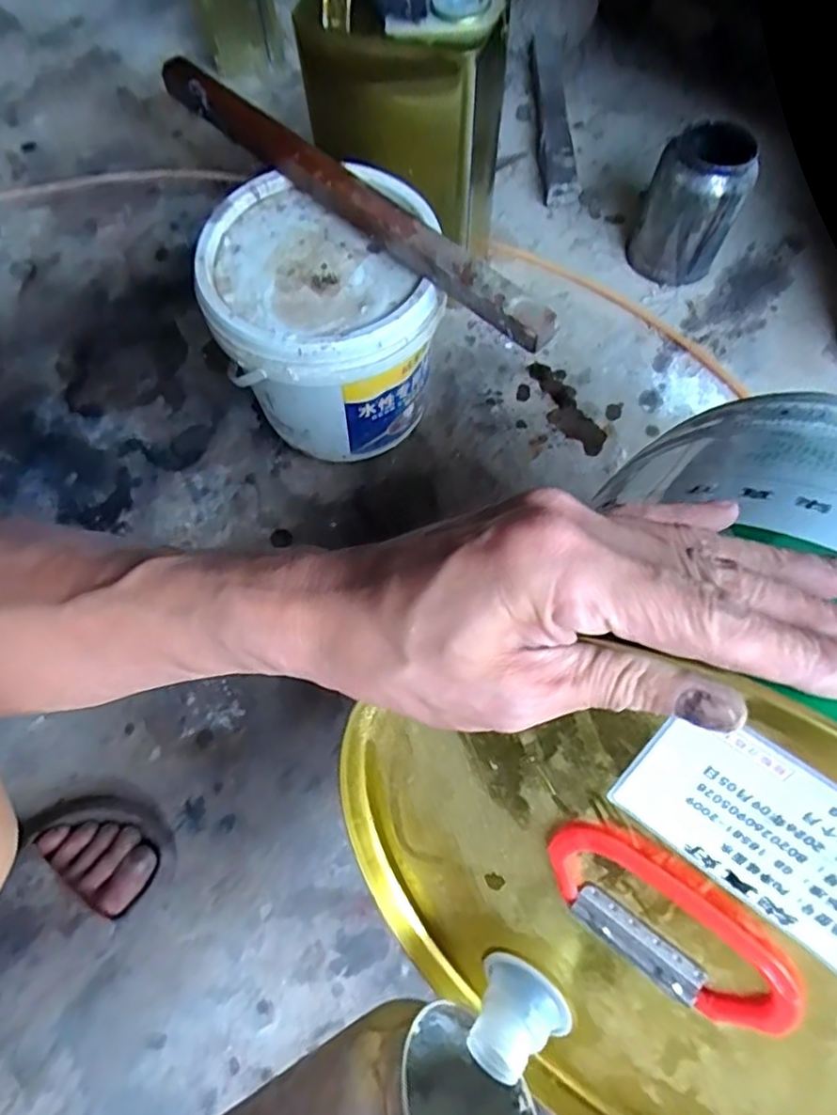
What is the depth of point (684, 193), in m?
0.63
